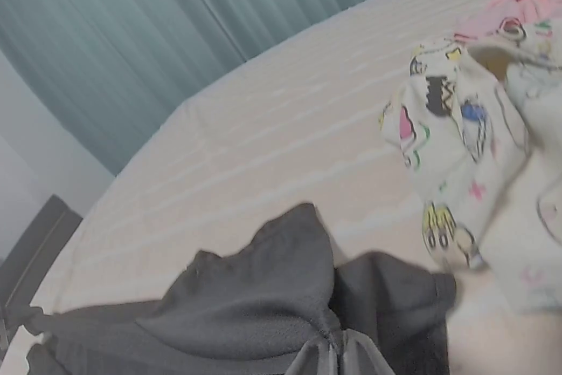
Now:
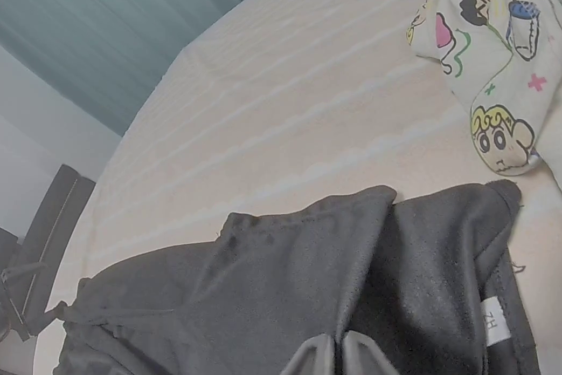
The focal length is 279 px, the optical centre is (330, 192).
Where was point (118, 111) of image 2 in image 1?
[114, 151]
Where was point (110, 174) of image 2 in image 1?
[95, 216]
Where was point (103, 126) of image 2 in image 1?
[99, 163]
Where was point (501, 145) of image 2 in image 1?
[445, 246]
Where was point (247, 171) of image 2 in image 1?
[219, 240]
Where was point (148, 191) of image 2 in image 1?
[127, 242]
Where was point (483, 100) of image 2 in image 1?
[435, 196]
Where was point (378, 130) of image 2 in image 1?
[340, 215]
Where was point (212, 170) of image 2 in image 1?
[188, 232]
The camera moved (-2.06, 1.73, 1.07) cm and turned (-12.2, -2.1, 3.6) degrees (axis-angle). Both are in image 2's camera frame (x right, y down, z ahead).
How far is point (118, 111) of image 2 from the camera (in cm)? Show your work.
In image 1: (114, 151)
Lens distortion: too large to triangulate
Depth ~ 189.9 cm
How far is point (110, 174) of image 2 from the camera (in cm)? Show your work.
In image 1: (95, 216)
Lens distortion: too large to triangulate
Depth ~ 68.4 cm
